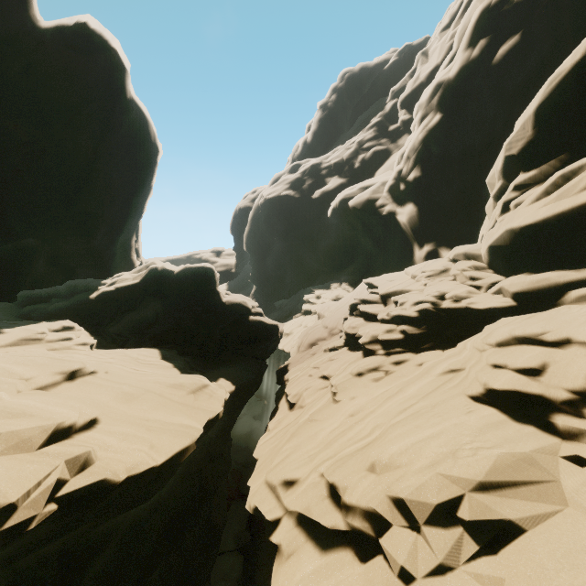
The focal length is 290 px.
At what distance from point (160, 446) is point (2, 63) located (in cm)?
3091

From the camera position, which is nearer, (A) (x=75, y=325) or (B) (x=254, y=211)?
(A) (x=75, y=325)

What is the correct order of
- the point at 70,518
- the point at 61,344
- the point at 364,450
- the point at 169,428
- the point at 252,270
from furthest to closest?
the point at 252,270 > the point at 61,344 > the point at 169,428 > the point at 364,450 > the point at 70,518

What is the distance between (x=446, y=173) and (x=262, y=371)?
2613 centimetres

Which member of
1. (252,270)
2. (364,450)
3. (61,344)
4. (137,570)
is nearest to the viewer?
(364,450)

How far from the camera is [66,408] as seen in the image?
591 centimetres

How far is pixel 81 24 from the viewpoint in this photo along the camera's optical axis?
21.8 metres

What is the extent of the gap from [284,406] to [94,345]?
30.6 ft

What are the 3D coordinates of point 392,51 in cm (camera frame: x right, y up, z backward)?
(2537, 6160, -7481)

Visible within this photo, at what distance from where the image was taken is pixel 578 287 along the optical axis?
27.0 feet

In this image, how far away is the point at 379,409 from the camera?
8.50 m

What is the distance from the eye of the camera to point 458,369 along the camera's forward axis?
8.70 meters

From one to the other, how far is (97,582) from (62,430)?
5221 millimetres

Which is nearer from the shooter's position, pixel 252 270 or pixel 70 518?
pixel 70 518

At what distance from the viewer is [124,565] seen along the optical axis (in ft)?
26.5

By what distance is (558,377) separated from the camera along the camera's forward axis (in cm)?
600

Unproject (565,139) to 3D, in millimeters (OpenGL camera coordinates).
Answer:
(9791, 5512, -10531)

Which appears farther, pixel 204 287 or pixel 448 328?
pixel 204 287

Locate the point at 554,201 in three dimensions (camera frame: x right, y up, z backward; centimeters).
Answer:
(868, 302, -973)

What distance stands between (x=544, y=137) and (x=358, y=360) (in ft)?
36.4

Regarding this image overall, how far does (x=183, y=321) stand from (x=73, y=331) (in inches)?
190

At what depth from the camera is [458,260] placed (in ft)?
45.1

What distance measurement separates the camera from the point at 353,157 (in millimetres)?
52875
